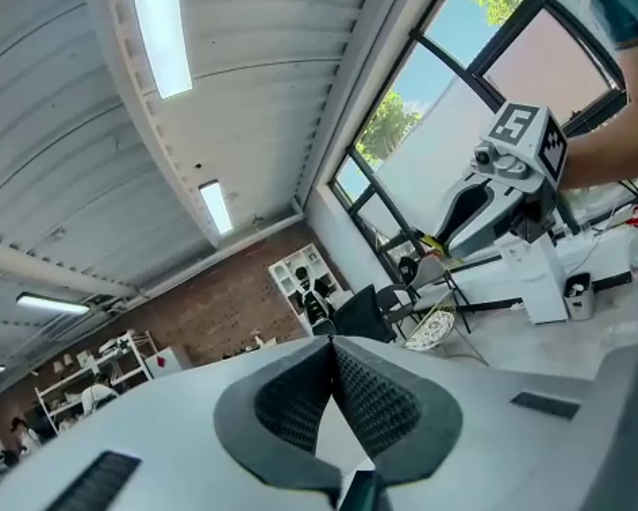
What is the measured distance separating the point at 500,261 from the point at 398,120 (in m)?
2.65

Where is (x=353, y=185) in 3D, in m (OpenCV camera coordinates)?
(0.800, -1.622, 4.528)

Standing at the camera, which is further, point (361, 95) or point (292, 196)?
point (292, 196)

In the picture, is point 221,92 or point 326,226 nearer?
point 221,92

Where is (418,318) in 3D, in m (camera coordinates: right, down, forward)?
(1.925, 1.265, 3.701)

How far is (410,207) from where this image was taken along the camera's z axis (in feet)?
11.45

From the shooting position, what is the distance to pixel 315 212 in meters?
5.52

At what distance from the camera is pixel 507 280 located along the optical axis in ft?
6.84

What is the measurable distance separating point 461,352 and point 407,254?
2443mm

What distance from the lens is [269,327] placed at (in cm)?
521.8

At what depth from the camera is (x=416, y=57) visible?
1.79 meters

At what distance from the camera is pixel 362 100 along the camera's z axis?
2.60 m

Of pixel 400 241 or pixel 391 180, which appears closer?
pixel 391 180

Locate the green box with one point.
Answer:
[361,510]

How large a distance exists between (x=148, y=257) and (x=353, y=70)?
5.23 meters

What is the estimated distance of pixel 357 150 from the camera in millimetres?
3737

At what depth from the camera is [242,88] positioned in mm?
1892

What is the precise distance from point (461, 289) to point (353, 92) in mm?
3485
